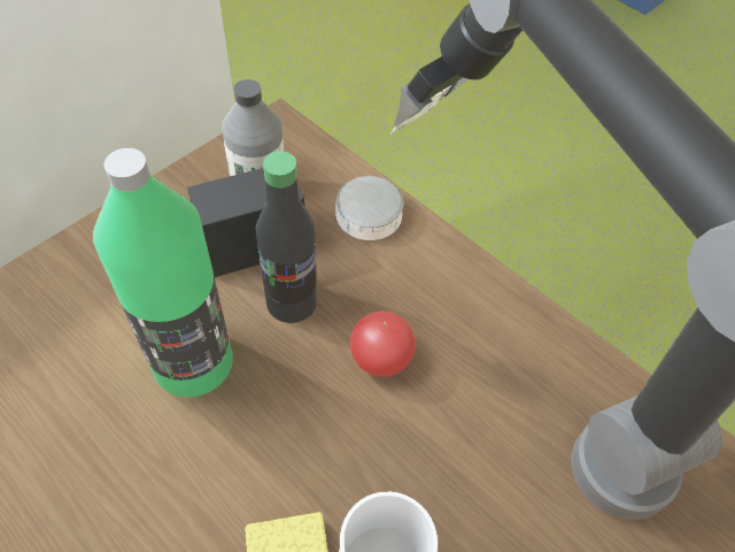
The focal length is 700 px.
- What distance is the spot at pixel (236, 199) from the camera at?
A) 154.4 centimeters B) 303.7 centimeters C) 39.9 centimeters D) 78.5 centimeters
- D)
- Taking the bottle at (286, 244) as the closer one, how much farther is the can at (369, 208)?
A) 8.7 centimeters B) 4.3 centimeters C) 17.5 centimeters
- C)
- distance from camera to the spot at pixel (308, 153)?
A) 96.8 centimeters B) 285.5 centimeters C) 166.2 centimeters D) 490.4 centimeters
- A)
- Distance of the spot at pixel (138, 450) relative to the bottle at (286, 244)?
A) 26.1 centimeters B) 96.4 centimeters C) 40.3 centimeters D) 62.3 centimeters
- A)
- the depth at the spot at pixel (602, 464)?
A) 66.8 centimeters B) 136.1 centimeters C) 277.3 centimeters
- A)
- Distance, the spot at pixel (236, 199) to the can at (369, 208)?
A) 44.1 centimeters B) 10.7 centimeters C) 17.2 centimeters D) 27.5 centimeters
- C)
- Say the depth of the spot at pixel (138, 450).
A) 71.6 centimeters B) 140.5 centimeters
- A)
